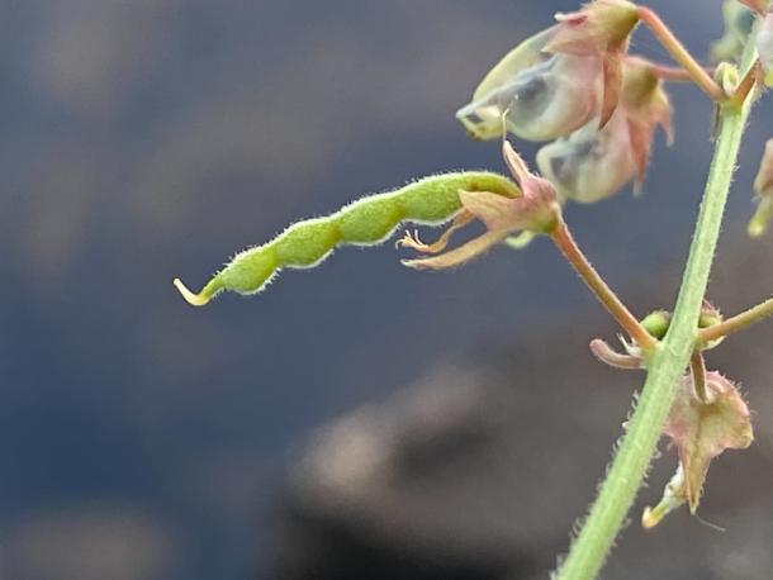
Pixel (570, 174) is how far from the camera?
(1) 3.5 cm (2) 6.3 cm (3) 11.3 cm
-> 3
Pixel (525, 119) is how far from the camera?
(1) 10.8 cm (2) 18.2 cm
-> 1
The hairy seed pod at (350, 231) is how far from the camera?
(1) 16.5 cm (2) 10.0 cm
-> 2
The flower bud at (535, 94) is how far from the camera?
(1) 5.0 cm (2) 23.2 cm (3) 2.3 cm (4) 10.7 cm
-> 4
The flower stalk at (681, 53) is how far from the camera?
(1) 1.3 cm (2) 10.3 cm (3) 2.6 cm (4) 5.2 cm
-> 2
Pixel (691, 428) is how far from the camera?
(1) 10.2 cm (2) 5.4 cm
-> 1
